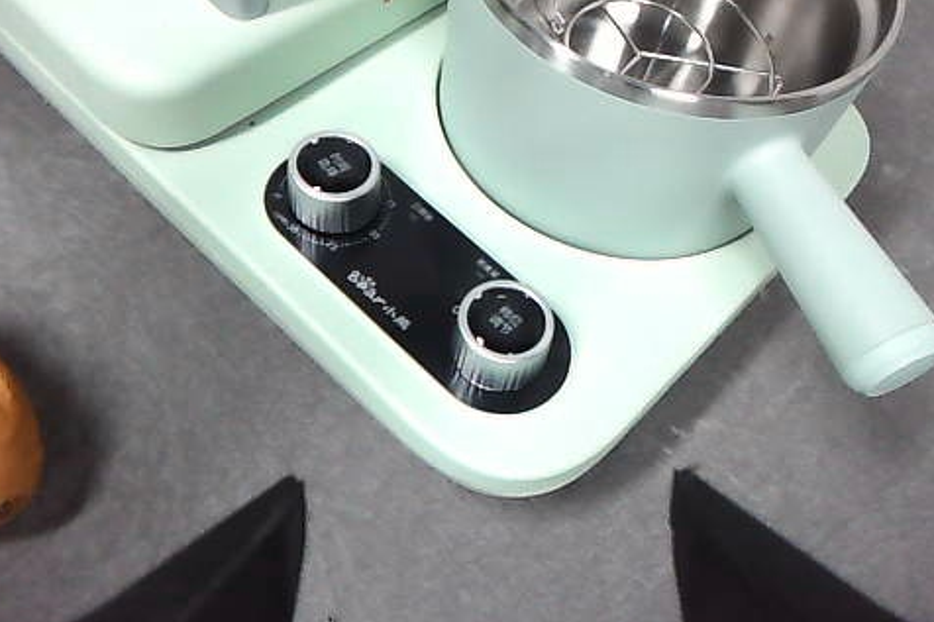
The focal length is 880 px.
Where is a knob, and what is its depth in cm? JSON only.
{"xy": [334, 167], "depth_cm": 31.7}
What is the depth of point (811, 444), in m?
0.373
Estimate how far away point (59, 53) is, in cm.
32.6
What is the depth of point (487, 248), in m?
0.334
